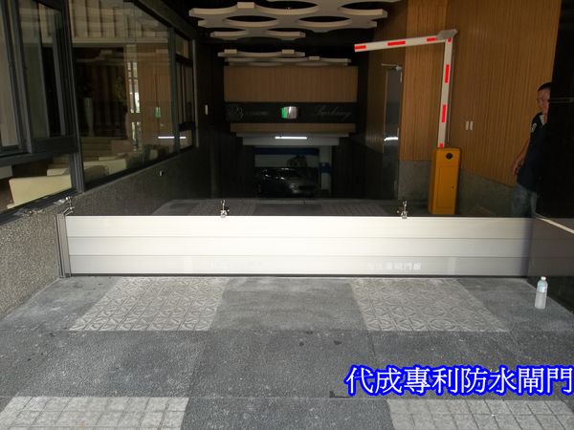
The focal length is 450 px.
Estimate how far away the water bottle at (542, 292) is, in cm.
341.5
